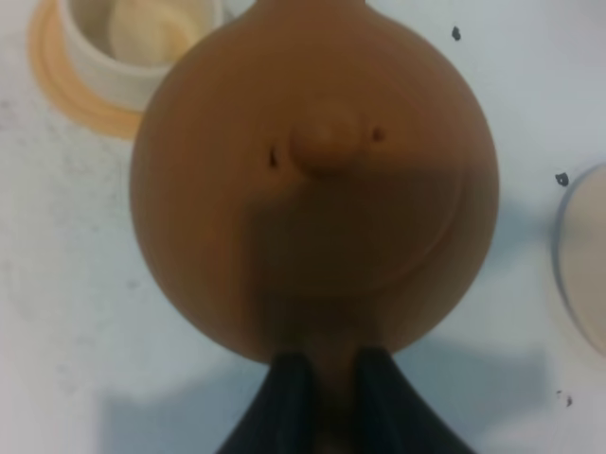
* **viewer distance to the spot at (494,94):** 28.8 centimetres.
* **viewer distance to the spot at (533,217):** 26.9 centimetres.
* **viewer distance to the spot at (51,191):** 20.5 centimetres.
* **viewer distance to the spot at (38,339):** 19.3 centimetres.
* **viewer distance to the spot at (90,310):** 19.8 centimetres.
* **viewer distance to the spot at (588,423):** 25.3 centimetres.
